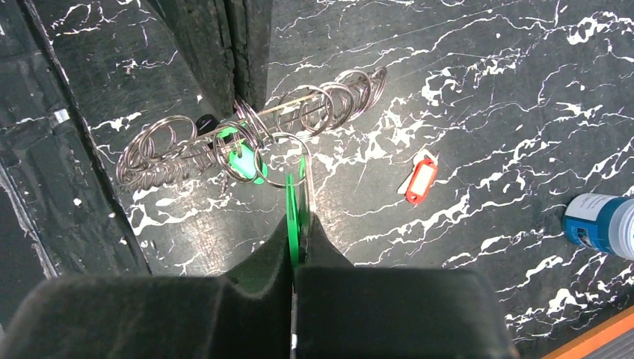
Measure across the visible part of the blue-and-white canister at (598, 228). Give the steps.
True size ≈ 6.1 cm
Edges: (597, 250), (602, 195)
Apparent size = √((602 - 597)² + (250 - 195)²) = 55 px
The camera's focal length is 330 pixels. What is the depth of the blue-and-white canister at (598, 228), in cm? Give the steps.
Distance from the camera = focal length · true size / apparent size = 330 · 6.1 / 55 = 36.6 cm
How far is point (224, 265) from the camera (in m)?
0.309
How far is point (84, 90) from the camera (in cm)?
27.3
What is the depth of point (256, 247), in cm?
31.3
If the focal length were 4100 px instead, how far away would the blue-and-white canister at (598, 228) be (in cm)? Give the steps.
Distance from the camera = focal length · true size / apparent size = 4100 · 6.1 / 55 = 454.7 cm
